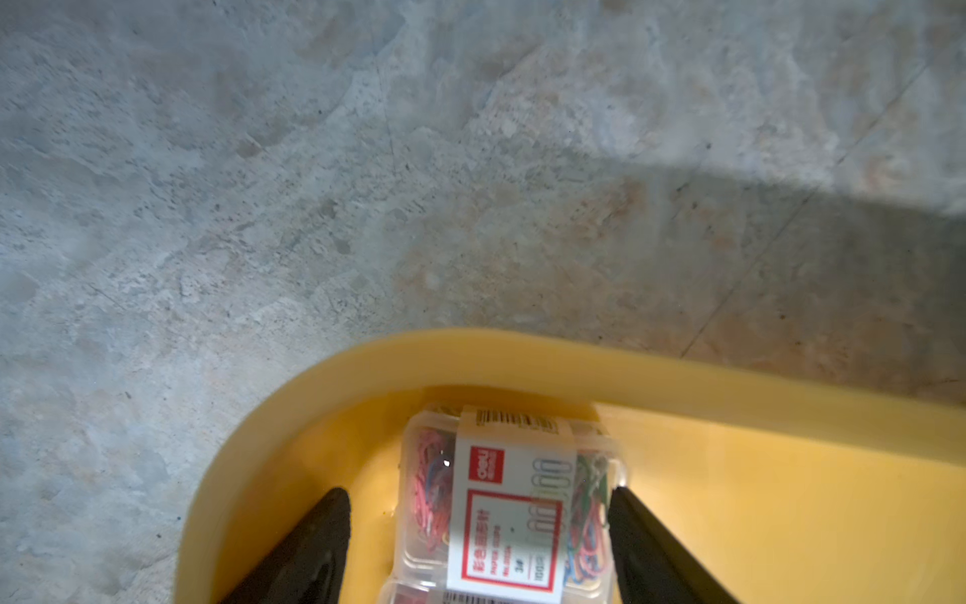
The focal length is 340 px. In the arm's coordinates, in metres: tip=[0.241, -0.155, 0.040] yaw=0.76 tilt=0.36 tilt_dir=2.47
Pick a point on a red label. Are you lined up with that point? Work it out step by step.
Red label: pixel (484, 458)
Where the gripper would land: (478, 488)
Offset right in the image ≈ 0.002 m
Offset up in the image ≈ 0.009 m
Image right, in the arm's axes = (cos(yaw), sin(yaw)) = (cos(0.76), sin(0.76)) = (0.725, 0.689)
Image up, in the arm's axes = (-sin(yaw), cos(yaw)) = (-0.689, 0.725)
Move = offset right * image right + offset up * image up = 0.002 * (0.725, 0.689) + 0.009 * (-0.689, 0.725) = (-0.005, 0.008) m
Goal = tip + move = (0.241, -0.155) + (-0.005, 0.008) = (0.236, -0.147) m
Length of the move = sqrt((-0.005)^2 + 0.008^2) = 0.009 m
Lined up (within 0.02 m)? 0.009 < 0.02, so yes
